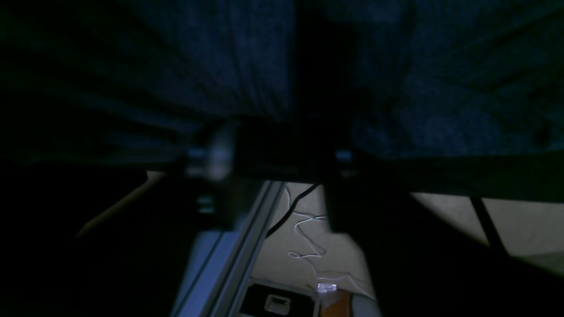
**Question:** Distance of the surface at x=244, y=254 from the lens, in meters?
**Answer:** 0.24m.

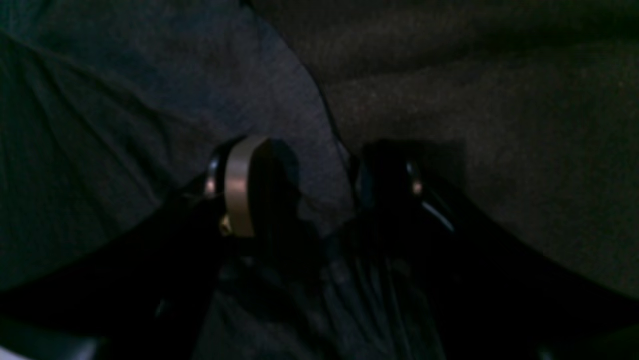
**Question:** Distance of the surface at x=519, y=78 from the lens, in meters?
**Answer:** 0.10m.

